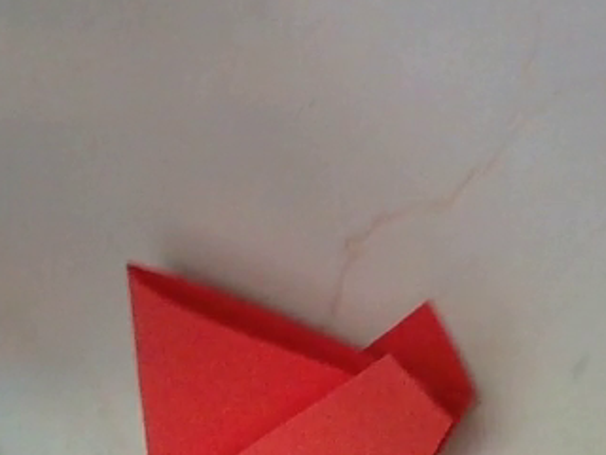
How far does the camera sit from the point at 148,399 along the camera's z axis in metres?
0.164

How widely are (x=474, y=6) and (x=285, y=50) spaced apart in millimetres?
37

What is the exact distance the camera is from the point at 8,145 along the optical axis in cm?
20.8

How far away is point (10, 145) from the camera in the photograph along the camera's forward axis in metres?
0.207

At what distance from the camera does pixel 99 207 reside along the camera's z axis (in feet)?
0.587

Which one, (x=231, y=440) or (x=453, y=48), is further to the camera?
(x=231, y=440)

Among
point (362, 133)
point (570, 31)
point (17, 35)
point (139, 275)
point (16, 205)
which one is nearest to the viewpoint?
point (570, 31)

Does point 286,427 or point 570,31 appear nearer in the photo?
point 570,31

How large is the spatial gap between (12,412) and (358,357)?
6.62 inches

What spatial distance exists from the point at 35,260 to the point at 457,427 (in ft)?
0.462

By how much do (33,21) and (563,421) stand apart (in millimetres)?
150

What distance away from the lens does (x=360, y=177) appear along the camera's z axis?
11.8 cm

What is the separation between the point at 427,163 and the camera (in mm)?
108

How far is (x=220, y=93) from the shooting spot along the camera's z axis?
0.457ft

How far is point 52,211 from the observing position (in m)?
0.197

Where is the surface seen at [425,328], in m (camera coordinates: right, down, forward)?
(0.019, 0.015, 0.112)

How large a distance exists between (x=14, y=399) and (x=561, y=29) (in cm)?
21.3

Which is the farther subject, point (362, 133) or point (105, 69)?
point (105, 69)

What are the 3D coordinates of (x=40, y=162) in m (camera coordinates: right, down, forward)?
(-0.066, -0.016, 0.196)

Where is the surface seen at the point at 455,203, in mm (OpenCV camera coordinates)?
(22, -3, 105)

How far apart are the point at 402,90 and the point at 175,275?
0.072m

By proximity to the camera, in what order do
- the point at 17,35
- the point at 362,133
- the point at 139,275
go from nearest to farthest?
the point at 362,133 → the point at 139,275 → the point at 17,35

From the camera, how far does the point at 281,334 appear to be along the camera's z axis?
0.440ft
